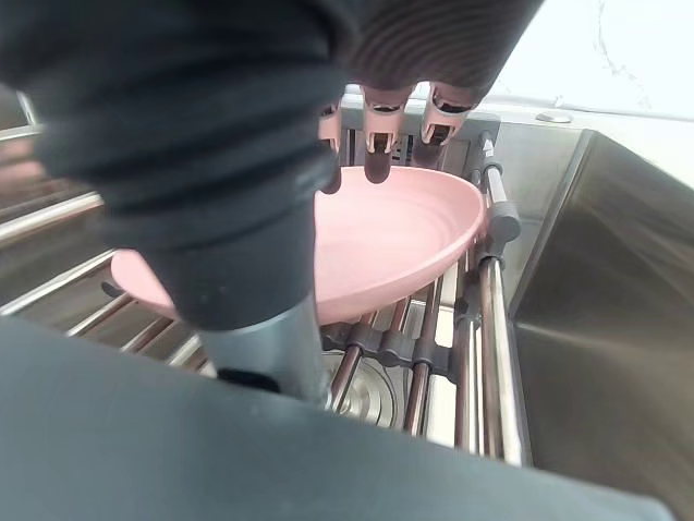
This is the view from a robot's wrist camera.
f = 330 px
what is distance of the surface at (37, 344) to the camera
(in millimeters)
60

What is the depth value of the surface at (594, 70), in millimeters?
378

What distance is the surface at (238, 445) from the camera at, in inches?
1.8

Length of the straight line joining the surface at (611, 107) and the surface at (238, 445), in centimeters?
50.9

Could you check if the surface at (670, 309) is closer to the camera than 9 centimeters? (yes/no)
no

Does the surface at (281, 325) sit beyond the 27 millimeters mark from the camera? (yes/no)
yes

